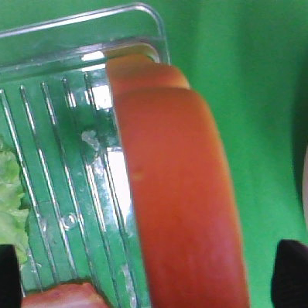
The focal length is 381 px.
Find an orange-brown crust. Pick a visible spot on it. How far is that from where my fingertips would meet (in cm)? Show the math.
Where the fingertips would meet: pixel (145, 268), depth ~ 12.1 cm
Orange-brown crust: pixel (181, 232), depth ~ 6.4 cm
Forward = object depth - fingertip depth = 6.4 - 12.1 = -5.7 cm
Right of the fingertips ~ 0.6 cm
Down from the fingertips ~ -2.1 cm
Straight-line distance = sqrt(forward**2 + right**2 + down**2) = sqrt((-5.7)**2 + 0.6**2 + (-2.1)**2) = 6.1 cm
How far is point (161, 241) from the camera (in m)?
0.07
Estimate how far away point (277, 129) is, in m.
0.20
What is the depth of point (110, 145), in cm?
20.1
